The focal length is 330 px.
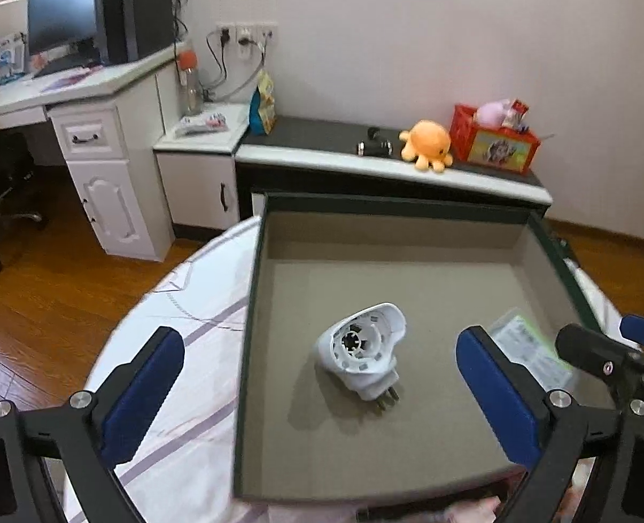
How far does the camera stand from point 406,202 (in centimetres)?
28.8

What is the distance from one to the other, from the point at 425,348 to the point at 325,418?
0.097m

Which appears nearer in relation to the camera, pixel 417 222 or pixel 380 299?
pixel 380 299

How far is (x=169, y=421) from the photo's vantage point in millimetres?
189

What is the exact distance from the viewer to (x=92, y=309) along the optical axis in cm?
100.5

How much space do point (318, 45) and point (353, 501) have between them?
1.294 meters

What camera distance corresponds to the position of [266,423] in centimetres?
19.8

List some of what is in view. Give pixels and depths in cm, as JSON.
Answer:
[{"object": "shallow dark-rimmed tray", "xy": [255, 310], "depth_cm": 21.4}]

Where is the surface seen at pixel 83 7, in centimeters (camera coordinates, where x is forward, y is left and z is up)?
(72.9, 94.4, 97.1)

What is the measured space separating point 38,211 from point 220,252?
1.794 m

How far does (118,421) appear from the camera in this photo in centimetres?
6.3

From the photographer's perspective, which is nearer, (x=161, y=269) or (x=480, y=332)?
(x=480, y=332)

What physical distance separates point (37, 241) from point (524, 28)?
93.63 inches

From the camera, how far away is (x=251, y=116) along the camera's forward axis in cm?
107.9

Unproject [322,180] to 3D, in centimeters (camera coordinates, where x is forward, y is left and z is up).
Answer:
(104.7, -0.2, 26.1)

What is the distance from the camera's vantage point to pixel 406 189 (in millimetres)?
1046

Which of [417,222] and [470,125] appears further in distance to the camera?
[470,125]

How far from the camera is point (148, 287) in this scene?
1.116m
